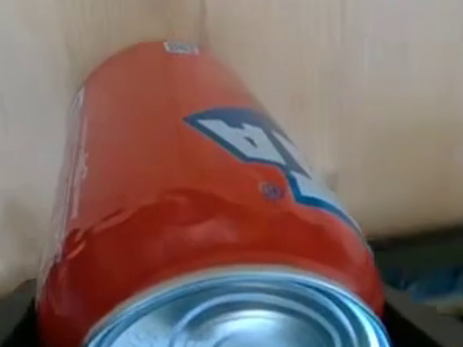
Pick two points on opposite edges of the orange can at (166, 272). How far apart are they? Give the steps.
Real span ≈ 5.3 cm
Edges: (37, 291), (368, 244)
Span in the image = √((368 - 37)² + (291 - 244)²) = 334 px
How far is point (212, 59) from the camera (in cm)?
15.1
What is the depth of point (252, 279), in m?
0.069
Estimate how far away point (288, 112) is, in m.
0.188
